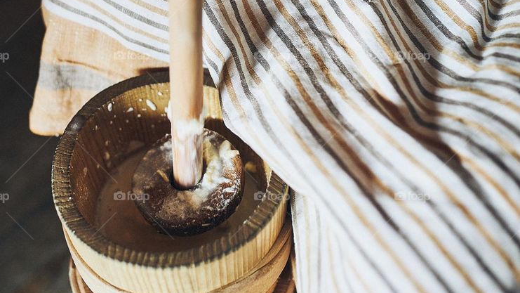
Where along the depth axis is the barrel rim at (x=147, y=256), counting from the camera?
Roughly 76 cm from the viewpoint.
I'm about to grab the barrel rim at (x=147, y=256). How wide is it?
It measures about 18 cm.
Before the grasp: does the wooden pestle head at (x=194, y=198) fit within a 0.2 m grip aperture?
yes
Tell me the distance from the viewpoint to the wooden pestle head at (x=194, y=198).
86 cm or so.
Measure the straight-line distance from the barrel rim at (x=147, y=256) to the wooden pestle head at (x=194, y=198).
Looks like 11 cm.
